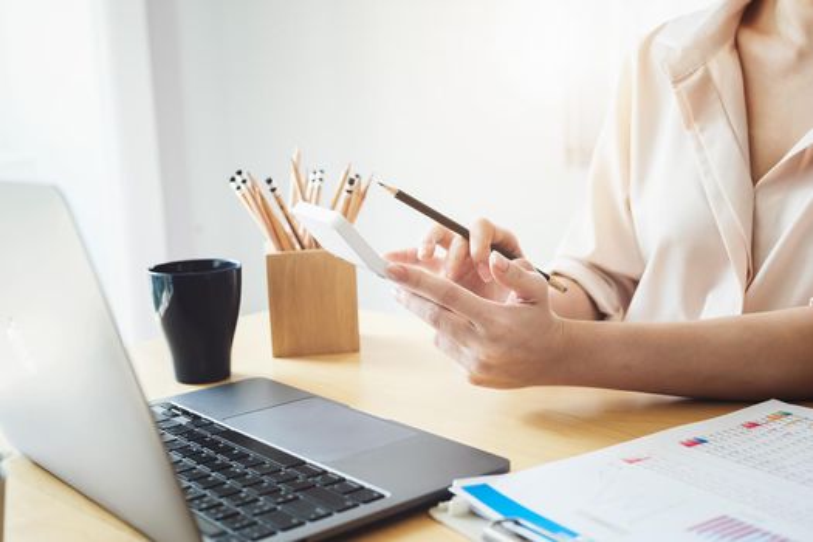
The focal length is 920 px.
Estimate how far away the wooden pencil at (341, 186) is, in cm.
118.0
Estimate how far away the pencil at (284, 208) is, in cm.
112.4
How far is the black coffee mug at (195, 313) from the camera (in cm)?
96.3
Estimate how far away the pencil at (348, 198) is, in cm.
114.1
